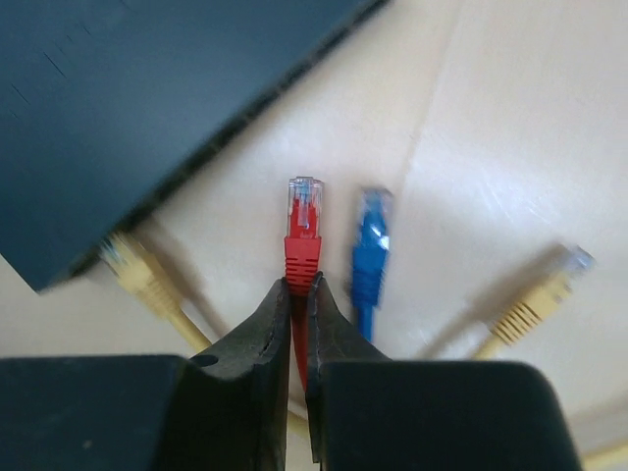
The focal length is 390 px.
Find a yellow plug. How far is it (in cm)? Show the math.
Position in the image: (542, 301)
Edge pixels: (523, 296), (544, 319)
Apparent size = √((544 - 523)² + (319 - 296)²) = 31 px
True size ≈ 1.1 cm
Distance from the camera = focal length · true size / apparent size = 390 · 1.1 / 31 = 13.8 cm
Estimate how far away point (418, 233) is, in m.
0.148
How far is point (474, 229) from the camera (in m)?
0.147
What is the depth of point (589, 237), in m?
0.146
